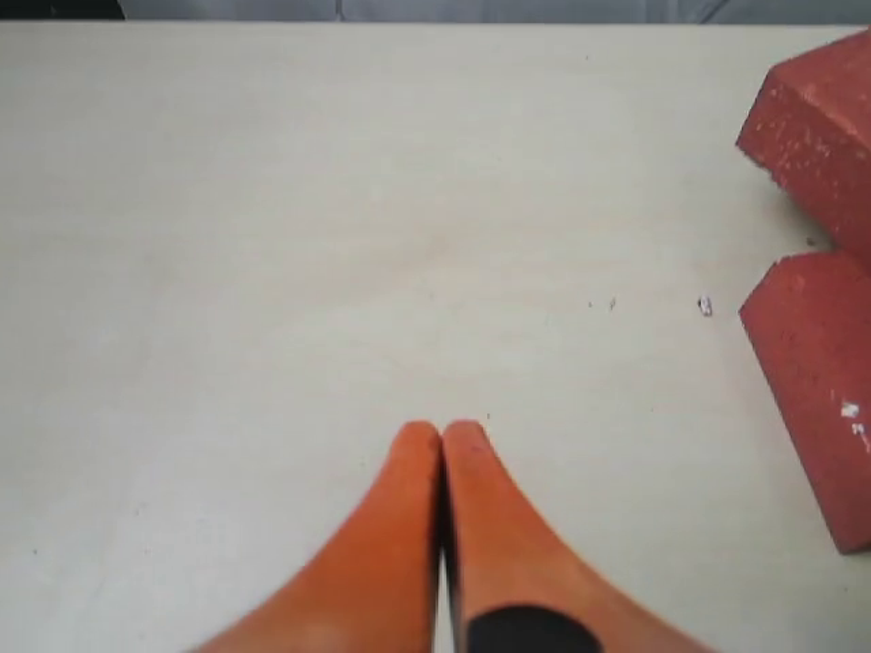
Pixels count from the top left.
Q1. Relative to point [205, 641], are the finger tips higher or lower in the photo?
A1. higher

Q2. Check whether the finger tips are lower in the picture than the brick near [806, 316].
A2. yes

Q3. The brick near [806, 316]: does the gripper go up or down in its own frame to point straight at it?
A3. down

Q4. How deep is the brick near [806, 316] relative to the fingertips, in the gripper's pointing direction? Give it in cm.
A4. 15.9 cm

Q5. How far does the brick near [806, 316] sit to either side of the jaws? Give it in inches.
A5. right by 6.0 in

